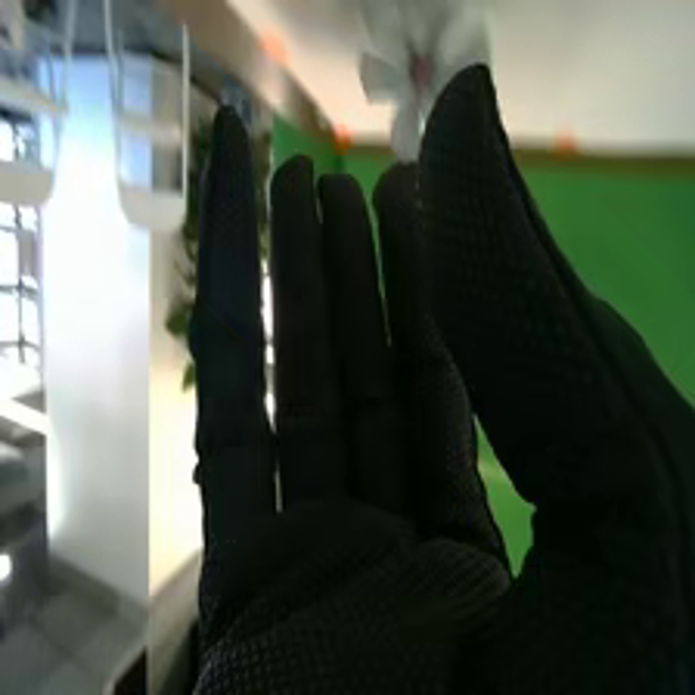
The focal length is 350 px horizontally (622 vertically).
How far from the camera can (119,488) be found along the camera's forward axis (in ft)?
8.80

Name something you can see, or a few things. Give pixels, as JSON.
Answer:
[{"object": "white flower", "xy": [376, 79]}]

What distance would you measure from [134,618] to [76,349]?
4.163ft

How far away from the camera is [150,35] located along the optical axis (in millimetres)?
2434

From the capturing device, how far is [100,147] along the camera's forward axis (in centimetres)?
254.2

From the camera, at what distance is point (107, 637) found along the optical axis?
2.63 m

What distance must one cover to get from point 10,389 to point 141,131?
86.48 inches

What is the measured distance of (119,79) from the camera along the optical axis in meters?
2.33

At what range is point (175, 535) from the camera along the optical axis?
9.466ft

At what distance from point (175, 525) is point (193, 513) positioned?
0.611 ft

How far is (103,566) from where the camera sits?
276.0cm

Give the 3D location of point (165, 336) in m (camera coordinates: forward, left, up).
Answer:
(2.681, 1.420, 0.036)

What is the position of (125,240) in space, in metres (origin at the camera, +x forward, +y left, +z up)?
(2.543, 1.646, 0.430)

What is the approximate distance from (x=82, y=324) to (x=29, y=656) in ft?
4.46

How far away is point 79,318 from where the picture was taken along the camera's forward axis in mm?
2659
